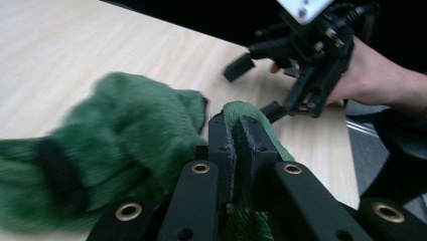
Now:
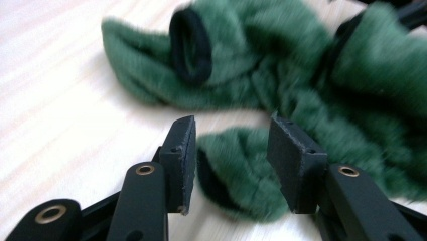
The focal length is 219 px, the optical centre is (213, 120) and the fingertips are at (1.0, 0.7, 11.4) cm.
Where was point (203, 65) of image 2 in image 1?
[77, 196]
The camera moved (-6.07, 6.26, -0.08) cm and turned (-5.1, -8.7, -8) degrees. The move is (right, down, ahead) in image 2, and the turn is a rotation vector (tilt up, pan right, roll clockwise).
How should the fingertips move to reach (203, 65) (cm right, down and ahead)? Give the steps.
Same point in image 1: (77, 196)
Lens distortion: small
Without the rotation = (77, 196) rotated by (5.1, 8.7, 8) degrees = (115, 154)
Shift in y = 154 - 65 = 89 px
Pixels from centre = 154 - 120 = 34 px
Depth = (focal length · move down - pixels from centre · move ahead) / shift = (219 · 6.26 - 34 · (-0.08)) / 89 = (1370.94 - (-2.72)) / 89 = 1373.66 / 89 = 15.4 cm
Right of the camera = (x - centre x) · depth / focal length = (203 - 213) · 15.4 / 219 = -0.7 cm
Down from the camera = (y - centre y) · depth / focal length = (65 - 120) · 15.4 / 219 = -3.9 cm
Offset = (right, down, depth) - fingertips = (-0.7, -3.9, 15.4) - (1.0, 0.7, 11.4) = (-1.7, -4.6, 4.0) cm
Between the fingers? no
